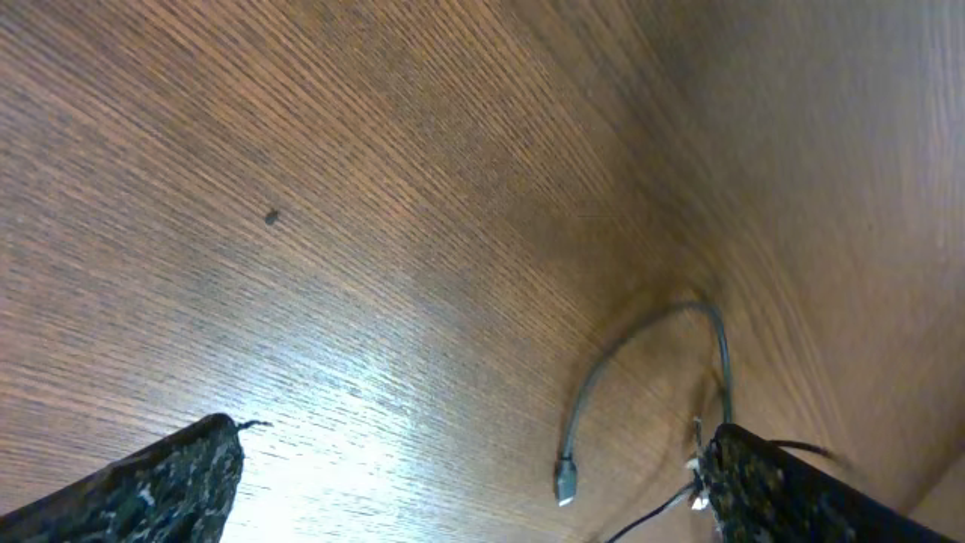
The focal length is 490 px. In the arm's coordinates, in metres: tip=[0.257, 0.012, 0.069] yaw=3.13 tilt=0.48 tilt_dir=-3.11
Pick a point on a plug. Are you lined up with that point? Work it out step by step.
Plug: pixel (564, 466)
Going straight down, the gripper lands at: (364, 276)
Offset right in the picture ≈ 0.100 m
Offset up in the picture ≈ -0.139 m
Picture right, in the arm's axes = (cos(yaw), sin(yaw)) = (cos(3.13), sin(3.13)) = (-1.000, 0.012)
Picture up, in the arm's axes = (-sin(yaw), cos(yaw)) = (-0.012, -1.000)
Move = offset right × picture right + offset up × picture up = 0.100 × (-1.000, 0.012) + (-0.139) × (-0.012, -1.000) = (-0.098, 0.140) m
Goal = tip + move = (0.257, 0.012) + (-0.098, 0.140) = (0.159, 0.152) m
Length of the move = √((-0.098)² + 0.140²) = 0.171 m
Lined up (within 0.02 m)? 0.171 ≥ 0.02, so no
